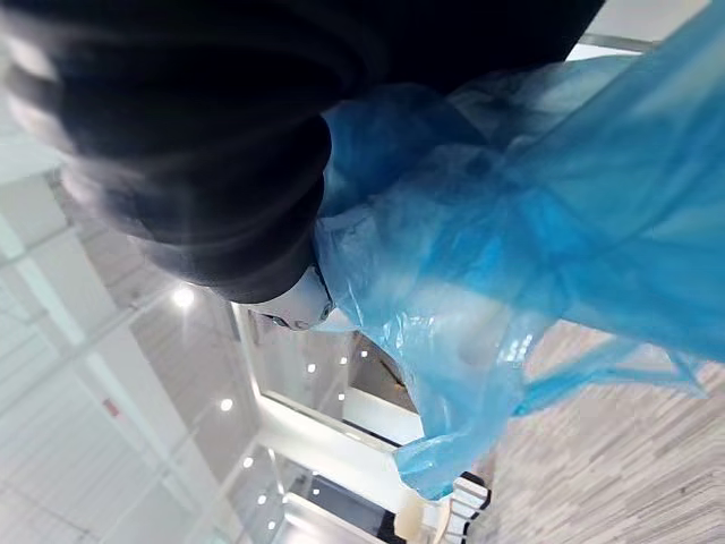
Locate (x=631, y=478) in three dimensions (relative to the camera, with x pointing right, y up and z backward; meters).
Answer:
(1.032, -0.721, -1.252)

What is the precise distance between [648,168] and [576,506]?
1.98m

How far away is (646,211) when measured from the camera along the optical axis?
155mm

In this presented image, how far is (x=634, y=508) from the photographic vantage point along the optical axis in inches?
46.45

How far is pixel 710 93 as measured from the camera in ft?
0.45

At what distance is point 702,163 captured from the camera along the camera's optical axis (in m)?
0.14

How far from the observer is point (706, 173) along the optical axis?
141 mm

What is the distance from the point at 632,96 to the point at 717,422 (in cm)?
133.4

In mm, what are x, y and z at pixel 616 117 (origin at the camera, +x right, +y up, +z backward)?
(122, 78, -157)

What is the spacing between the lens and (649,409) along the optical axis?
1285 millimetres

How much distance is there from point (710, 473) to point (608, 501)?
51.0 centimetres

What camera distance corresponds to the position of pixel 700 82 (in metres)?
0.14

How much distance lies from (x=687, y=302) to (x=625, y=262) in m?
0.03

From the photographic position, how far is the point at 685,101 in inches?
5.62

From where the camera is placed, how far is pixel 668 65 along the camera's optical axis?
146mm

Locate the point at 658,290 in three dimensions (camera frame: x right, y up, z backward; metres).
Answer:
(0.140, -0.003, -0.156)
